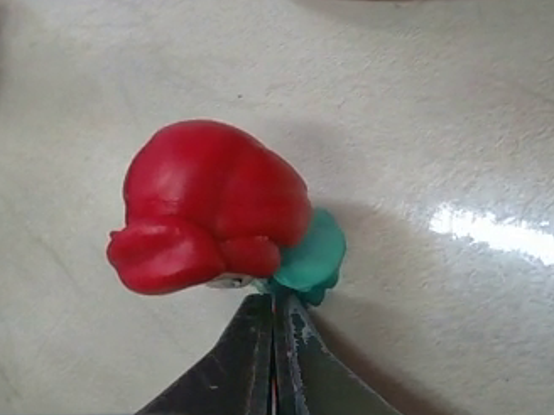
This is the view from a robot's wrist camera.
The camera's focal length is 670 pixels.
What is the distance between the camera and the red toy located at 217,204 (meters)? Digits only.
0.116
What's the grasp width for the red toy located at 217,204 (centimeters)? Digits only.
3.4
